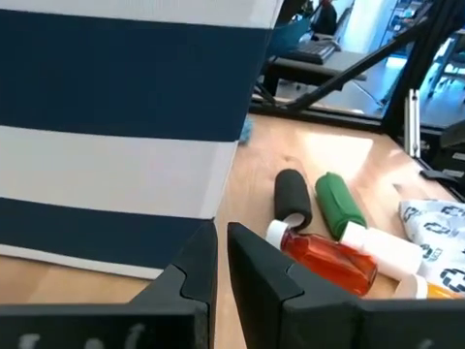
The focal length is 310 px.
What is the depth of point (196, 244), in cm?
8.6
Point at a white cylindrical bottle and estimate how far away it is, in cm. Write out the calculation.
Pixel: (396, 253)
Opposite edges: (343, 235), (419, 267)
Size in the image = sqrt((419 - 343)^2 + (267 - 235)^2) = 82 px
Real size ≈ 7.9 cm
Distance from the camera = focal length * real size / size in the image = 310 * 7.9 / 82 = 29.9 cm
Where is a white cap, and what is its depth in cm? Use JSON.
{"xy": [412, 289], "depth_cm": 25.6}
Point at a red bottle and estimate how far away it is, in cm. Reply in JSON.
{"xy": [334, 261], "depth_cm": 29.7}
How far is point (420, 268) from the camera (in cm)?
32.3
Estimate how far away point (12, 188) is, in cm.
21.9
